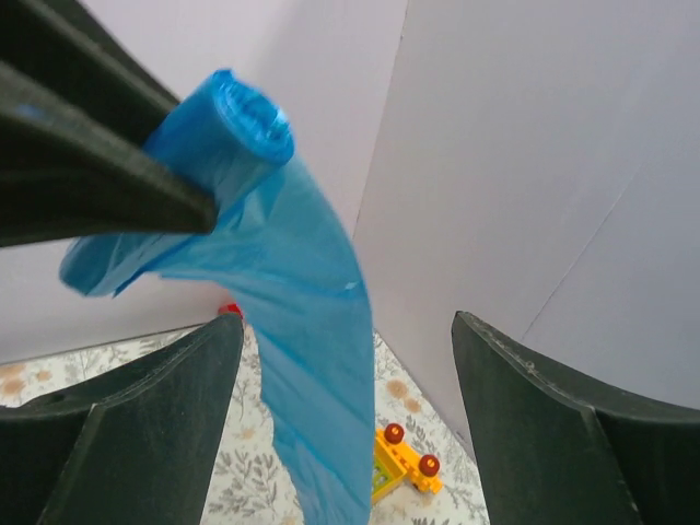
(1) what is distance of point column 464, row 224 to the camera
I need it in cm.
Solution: 64.3
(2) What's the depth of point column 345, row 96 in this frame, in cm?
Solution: 70.4
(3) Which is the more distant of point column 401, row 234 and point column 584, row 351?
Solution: point column 401, row 234
